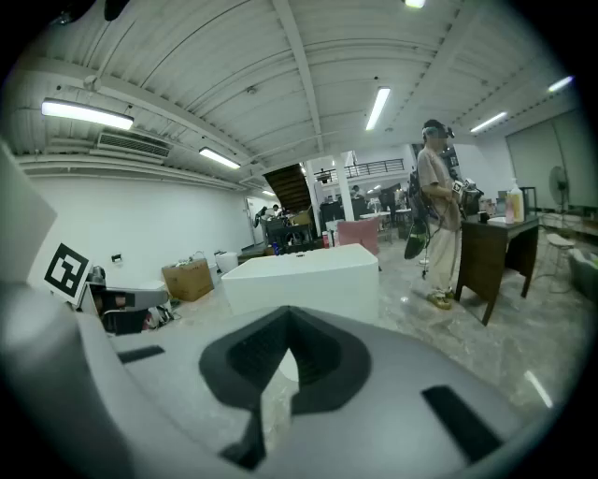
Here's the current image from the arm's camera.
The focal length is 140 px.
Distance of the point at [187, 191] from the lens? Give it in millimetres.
2939 millimetres.
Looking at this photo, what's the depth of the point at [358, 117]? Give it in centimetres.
226.8 centimetres.
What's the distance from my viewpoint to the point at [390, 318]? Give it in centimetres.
102.0 centimetres.
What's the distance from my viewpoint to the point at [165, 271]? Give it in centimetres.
212.2 centimetres.
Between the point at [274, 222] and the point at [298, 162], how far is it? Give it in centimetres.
188.9 centimetres.
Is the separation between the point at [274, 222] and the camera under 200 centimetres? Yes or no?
No.
